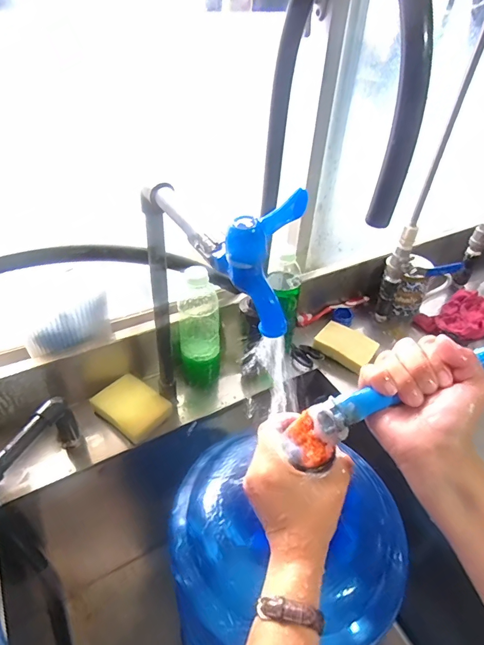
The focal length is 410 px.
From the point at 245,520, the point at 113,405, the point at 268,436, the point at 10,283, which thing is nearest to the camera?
the point at 268,436

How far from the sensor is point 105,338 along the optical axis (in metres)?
0.643

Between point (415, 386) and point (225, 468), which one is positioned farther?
point (225, 468)

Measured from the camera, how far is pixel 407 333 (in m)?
0.834

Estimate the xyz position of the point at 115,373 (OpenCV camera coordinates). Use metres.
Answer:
(-0.206, 0.083, 0.667)

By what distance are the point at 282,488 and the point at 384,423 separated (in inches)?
3.90

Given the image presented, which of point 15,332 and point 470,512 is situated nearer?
point 470,512

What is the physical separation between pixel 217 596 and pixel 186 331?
1.141ft

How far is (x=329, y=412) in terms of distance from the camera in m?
0.343

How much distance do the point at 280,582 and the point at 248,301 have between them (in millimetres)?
378

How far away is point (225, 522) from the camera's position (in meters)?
0.411

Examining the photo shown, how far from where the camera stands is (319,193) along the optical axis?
77.5cm

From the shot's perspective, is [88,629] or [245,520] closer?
[245,520]

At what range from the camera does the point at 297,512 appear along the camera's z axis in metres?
0.341

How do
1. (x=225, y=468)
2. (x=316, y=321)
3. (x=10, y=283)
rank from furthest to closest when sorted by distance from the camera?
1. (x=316, y=321)
2. (x=10, y=283)
3. (x=225, y=468)

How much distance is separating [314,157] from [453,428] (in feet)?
1.783

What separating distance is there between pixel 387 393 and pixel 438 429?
44mm

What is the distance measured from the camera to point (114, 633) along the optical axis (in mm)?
705

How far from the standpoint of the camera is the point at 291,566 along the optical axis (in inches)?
13.02

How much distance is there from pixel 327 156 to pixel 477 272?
0.636 meters

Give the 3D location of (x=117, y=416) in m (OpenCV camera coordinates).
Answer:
(-0.183, 0.138, 0.603)

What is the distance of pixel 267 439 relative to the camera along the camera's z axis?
0.365 metres

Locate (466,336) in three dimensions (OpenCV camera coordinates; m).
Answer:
(0.424, 0.026, 0.775)
